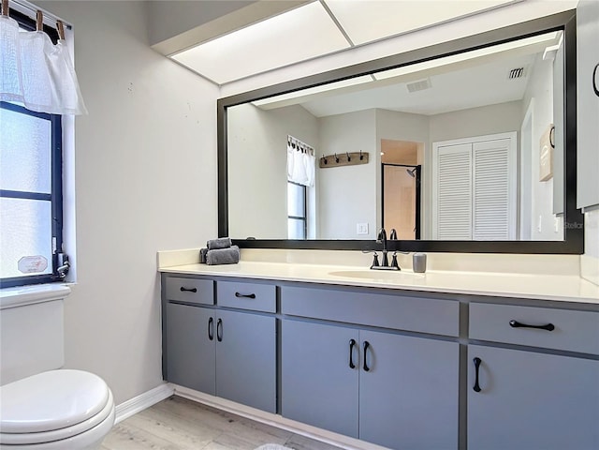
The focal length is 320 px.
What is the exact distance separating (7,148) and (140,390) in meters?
1.48

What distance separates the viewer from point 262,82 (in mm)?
2408

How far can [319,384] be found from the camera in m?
1.57

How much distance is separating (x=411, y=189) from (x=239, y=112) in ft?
4.90

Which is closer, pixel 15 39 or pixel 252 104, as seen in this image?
pixel 15 39

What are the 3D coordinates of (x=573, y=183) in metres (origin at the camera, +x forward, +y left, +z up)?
(1.53, -1.32, 0.20)

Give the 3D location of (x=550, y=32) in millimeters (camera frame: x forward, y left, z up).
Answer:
(1600, -1265, 968)

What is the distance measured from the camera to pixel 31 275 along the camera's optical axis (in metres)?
1.51

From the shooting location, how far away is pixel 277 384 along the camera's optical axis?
1682 millimetres

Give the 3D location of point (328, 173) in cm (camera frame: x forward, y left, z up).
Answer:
(226, -20, 36)

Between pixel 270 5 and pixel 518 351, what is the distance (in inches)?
76.0

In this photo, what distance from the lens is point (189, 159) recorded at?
229cm

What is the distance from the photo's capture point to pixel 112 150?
180 centimetres

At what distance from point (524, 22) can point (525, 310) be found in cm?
145

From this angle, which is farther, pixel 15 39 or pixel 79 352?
pixel 79 352

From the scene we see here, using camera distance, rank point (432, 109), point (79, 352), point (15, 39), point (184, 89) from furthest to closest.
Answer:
1. point (184, 89)
2. point (432, 109)
3. point (79, 352)
4. point (15, 39)

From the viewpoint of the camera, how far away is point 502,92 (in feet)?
5.69

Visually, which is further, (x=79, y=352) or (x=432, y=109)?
(x=432, y=109)

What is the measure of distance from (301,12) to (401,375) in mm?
1957

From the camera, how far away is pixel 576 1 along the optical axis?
1.55 metres

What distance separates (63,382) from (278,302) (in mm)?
937

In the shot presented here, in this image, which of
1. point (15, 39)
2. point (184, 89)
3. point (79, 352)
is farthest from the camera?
point (184, 89)

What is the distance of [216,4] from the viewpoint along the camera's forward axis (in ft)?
5.69
